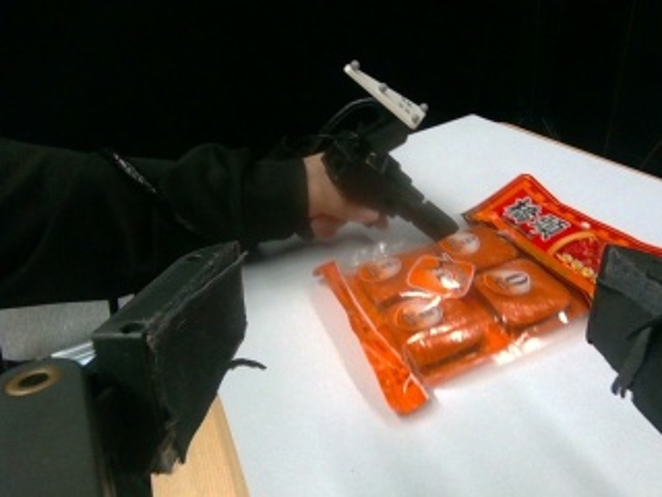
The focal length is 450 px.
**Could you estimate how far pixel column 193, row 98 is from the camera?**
115.1 cm from the camera.

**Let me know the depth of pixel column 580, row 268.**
Its depth is about 35.9 cm.

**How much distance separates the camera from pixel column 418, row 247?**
The camera is 43.7 cm from pixel column 418, row 247.

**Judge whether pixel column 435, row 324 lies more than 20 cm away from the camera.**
Yes.

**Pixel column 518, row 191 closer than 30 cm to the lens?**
No.

